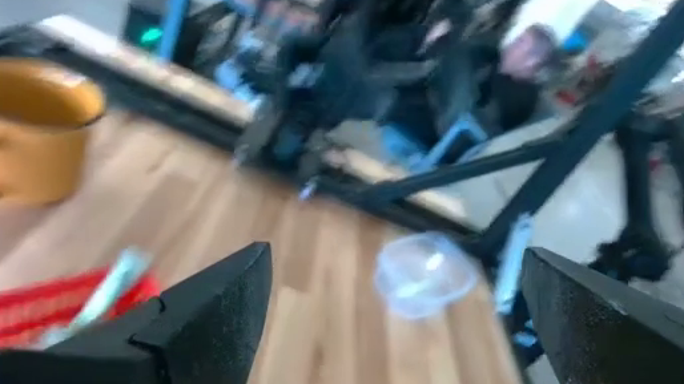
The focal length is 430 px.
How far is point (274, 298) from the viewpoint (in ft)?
1.469

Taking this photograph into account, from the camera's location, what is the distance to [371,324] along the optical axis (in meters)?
0.480

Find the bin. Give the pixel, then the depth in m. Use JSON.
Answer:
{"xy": [28, 312], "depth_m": 0.291}

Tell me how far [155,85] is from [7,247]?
1.173ft

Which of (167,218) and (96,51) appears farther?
(96,51)

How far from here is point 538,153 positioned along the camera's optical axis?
61.8cm

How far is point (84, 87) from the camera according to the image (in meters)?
0.424

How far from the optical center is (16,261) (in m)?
0.358

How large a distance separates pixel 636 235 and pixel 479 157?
0.347 m

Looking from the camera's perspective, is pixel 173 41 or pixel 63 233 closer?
pixel 63 233

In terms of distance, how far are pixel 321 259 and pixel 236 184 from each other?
15.3 cm

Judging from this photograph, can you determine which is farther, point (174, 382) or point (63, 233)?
point (63, 233)

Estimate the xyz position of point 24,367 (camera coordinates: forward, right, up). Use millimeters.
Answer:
(43, -30, -17)

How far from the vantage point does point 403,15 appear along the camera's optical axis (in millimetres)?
349

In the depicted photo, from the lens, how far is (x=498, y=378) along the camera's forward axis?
0.500 metres

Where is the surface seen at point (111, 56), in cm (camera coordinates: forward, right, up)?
(66.9, -34.9, 20.5)

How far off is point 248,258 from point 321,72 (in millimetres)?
262

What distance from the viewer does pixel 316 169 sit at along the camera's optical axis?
64.5cm
